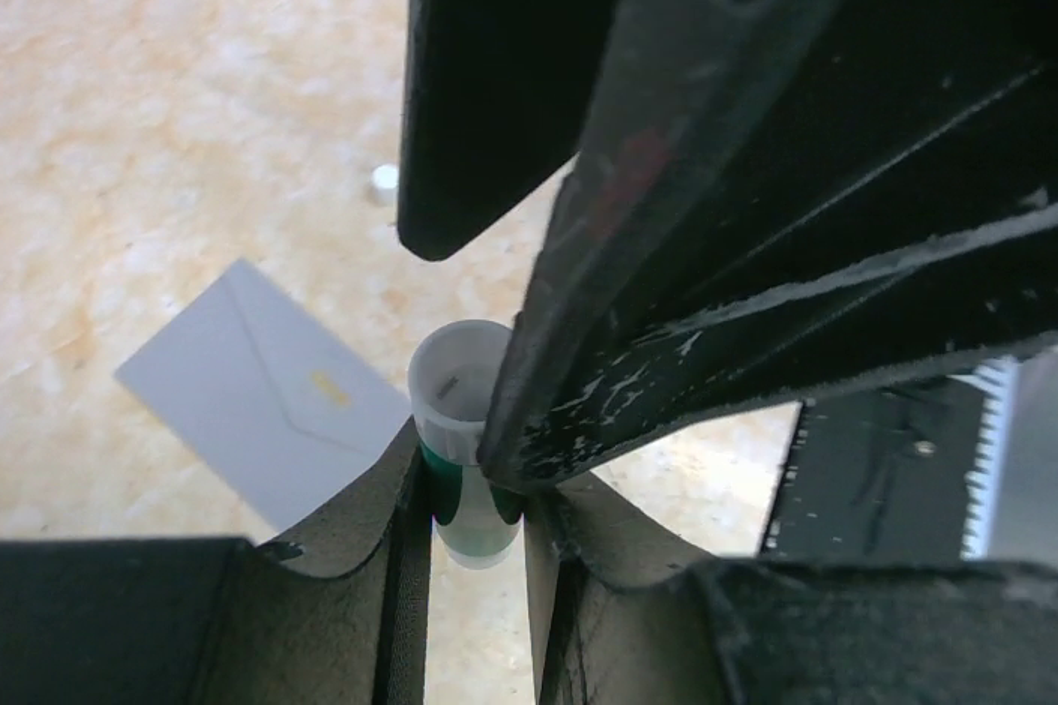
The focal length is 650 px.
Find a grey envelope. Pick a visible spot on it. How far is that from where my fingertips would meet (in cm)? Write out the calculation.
Where the fingertips would meet: pixel (481, 429), depth ≈ 14.9 cm
Grey envelope: pixel (243, 374), depth ≈ 41.6 cm
Ahead = object depth - fingertip depth = 41.6 - 14.9 = 26.7 cm
Right of the fingertips ≈ -15.3 cm
Down from the fingertips ≈ -0.1 cm
Total distance = √(ahead² + right² + down²) = √(26.7² + (-15.3)² + (-0.1)²) = 30.8 cm
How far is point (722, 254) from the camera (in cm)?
6.5
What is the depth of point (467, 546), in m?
0.134
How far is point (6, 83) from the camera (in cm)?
47.6
